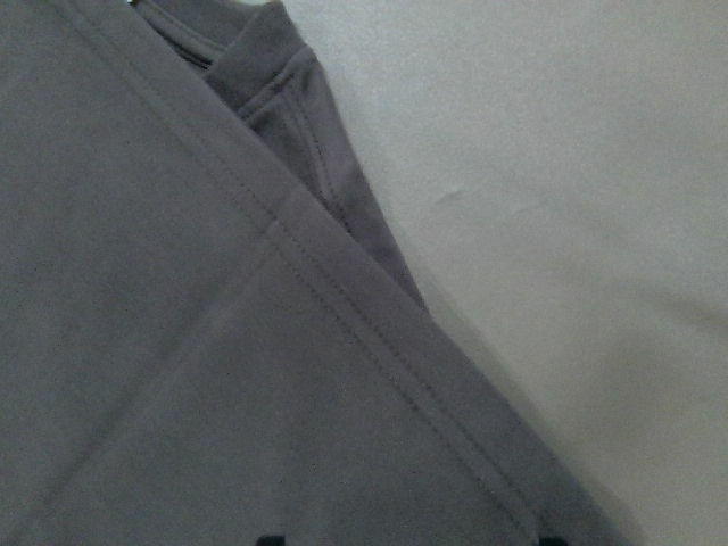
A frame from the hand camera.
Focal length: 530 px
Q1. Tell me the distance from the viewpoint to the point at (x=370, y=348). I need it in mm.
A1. 157 mm, roughly.

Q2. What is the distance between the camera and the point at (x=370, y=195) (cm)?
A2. Somewhere near 16.1 cm.

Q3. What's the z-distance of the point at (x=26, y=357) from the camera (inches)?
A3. I'd estimate 7.2 in.

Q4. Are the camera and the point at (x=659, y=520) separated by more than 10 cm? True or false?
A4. True.

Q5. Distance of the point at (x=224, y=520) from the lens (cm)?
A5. Estimated at 16.4 cm.

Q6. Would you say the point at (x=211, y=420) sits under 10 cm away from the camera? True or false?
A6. False.

